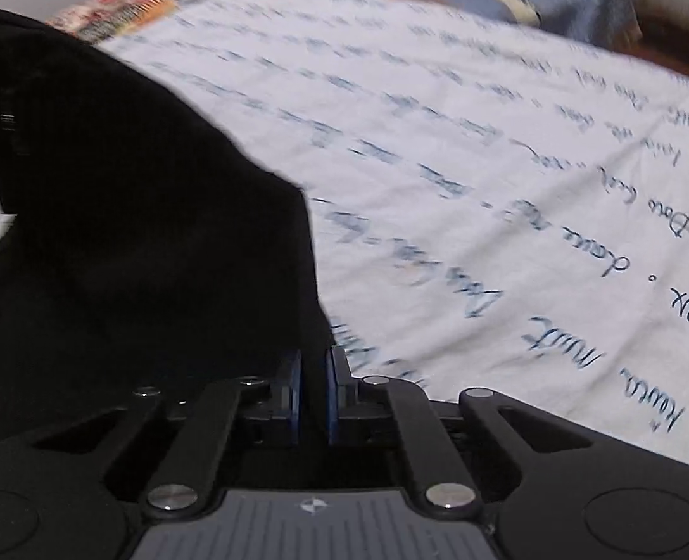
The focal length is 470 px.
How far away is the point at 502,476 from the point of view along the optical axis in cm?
6.9

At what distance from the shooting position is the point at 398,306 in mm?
266

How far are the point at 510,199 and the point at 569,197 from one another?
0.042 metres

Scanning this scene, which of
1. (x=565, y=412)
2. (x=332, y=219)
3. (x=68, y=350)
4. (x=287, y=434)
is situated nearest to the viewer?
(x=287, y=434)

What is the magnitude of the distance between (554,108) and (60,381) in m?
0.417

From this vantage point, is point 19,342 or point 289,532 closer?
point 289,532

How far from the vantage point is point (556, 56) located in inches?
16.16

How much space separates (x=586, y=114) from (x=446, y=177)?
0.148 metres

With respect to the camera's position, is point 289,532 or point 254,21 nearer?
point 289,532

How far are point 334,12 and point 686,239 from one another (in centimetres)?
51.9

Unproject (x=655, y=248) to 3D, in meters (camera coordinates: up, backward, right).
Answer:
(0.016, -0.253, 0.197)

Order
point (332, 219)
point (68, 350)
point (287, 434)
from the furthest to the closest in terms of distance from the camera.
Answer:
1. point (332, 219)
2. point (68, 350)
3. point (287, 434)

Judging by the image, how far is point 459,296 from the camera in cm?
26.3

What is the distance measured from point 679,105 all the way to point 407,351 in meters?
0.345

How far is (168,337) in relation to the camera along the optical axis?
0.251 metres

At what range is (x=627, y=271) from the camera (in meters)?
0.249

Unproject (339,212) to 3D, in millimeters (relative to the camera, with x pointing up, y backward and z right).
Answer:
(46, -323, -3)

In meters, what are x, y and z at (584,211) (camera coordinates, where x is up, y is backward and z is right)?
(0.042, -0.282, 0.158)

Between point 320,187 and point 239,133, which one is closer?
point 320,187

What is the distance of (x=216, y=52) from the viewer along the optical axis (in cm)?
55.7

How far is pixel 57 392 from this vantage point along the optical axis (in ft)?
0.765

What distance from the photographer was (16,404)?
0.760 ft

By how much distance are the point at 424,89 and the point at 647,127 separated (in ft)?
0.668
